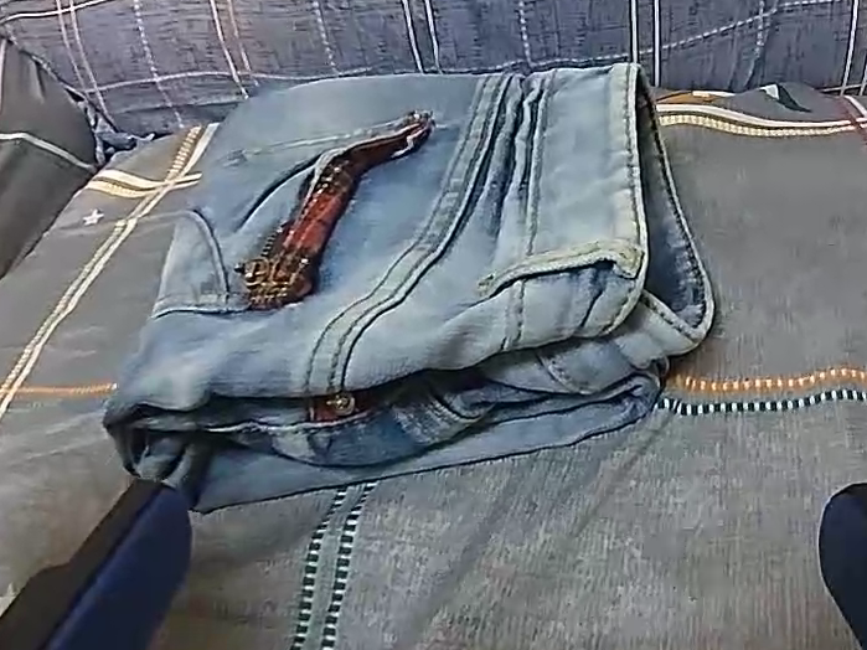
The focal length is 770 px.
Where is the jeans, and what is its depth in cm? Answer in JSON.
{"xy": [412, 273], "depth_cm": 26.4}
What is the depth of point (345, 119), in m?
0.346
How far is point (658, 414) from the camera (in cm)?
26.5
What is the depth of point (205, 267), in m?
0.294
